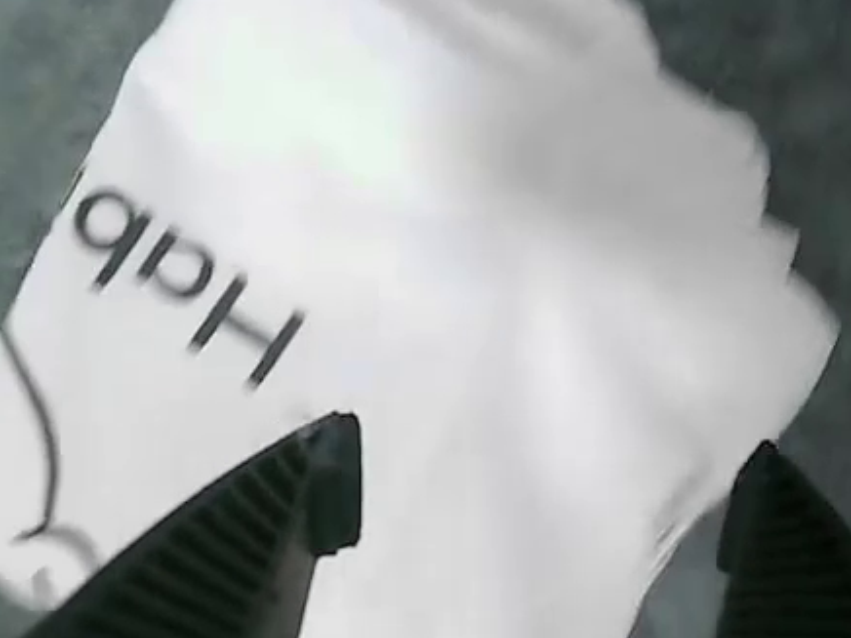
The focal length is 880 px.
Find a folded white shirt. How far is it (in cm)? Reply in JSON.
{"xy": [424, 199], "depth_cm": 19.7}
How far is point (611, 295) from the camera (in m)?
0.19
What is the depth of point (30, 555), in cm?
22.6
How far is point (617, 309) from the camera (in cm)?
19.5
